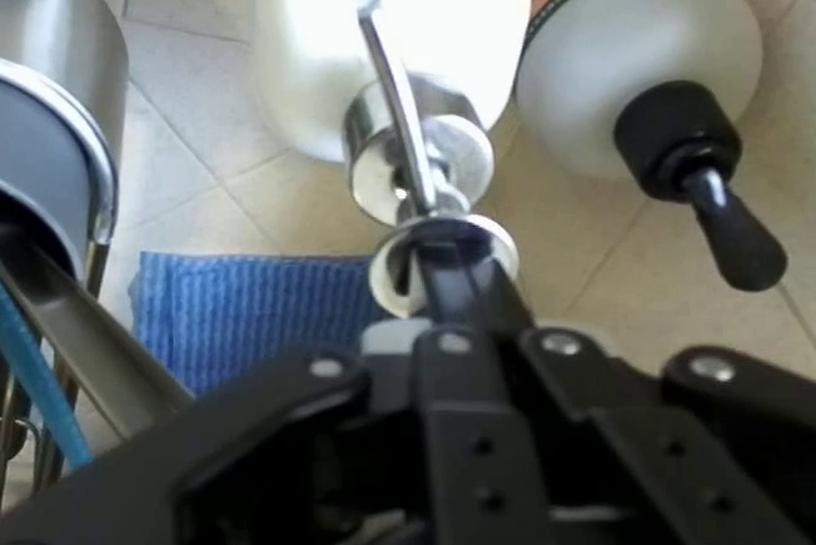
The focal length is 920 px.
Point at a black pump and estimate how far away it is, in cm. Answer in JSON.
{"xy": [678, 142], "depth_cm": 22.9}
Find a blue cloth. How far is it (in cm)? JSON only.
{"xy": [228, 311], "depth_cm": 47.2}
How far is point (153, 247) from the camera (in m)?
0.444
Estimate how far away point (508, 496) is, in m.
0.089
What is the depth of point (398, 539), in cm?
9.2
